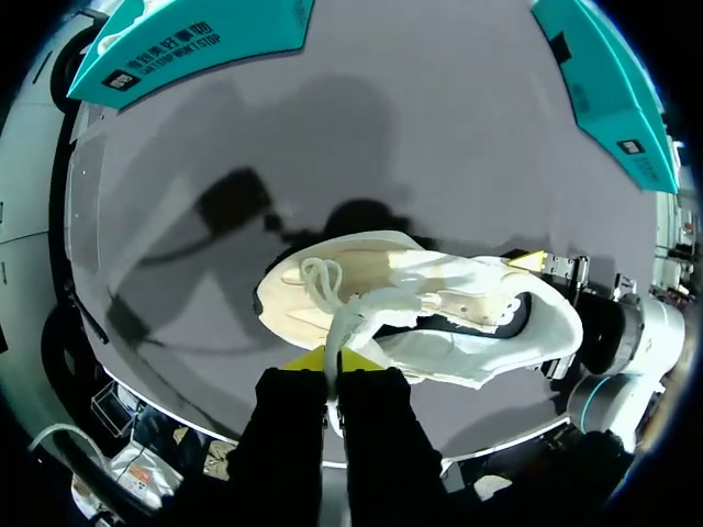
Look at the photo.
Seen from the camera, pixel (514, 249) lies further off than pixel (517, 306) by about 3 cm.
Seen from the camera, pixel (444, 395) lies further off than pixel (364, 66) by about 8 cm.
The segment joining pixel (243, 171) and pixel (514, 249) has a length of 31 cm.
